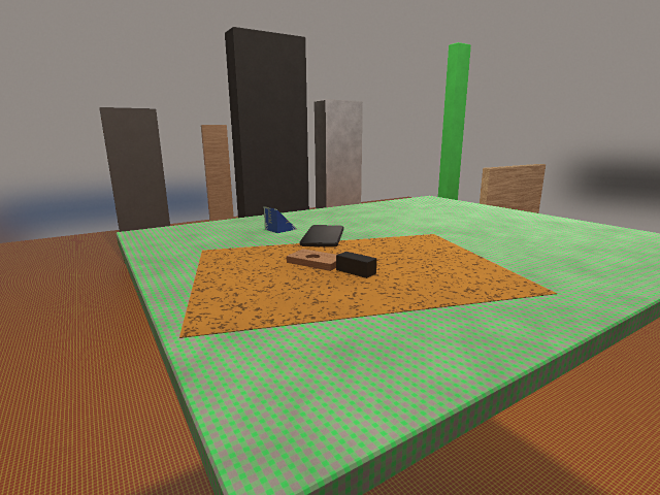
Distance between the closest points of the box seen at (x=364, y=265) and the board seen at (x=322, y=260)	0.2 in
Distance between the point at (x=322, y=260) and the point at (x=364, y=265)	3.1 in
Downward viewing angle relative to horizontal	16°
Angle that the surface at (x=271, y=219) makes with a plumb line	0°
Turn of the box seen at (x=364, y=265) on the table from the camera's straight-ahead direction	50°
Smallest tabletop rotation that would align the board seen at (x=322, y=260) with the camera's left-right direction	30°
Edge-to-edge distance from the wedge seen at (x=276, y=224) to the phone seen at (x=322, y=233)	1.2 in
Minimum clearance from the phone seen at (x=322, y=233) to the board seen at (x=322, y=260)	2.1 in
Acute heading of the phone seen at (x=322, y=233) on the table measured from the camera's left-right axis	83°
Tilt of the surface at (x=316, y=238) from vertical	89°
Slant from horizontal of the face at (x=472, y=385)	0°
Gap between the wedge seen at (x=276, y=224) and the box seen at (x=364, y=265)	10.2 in
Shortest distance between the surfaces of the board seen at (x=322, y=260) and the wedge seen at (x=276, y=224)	6.8 in
